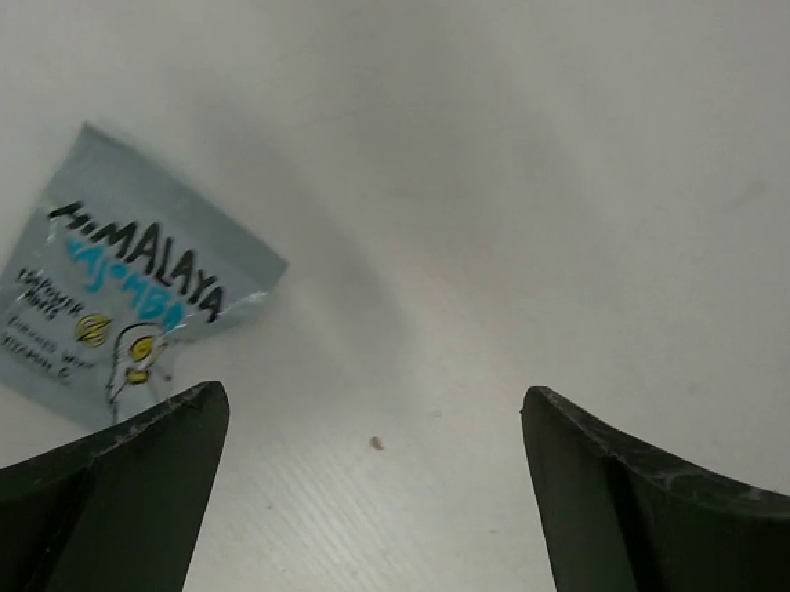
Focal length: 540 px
The arm's lateral step to align the jaws with the green packet near (127, 269) is 4 inches left.
The green packet near (127, 269) is at a depth of 8 inches.
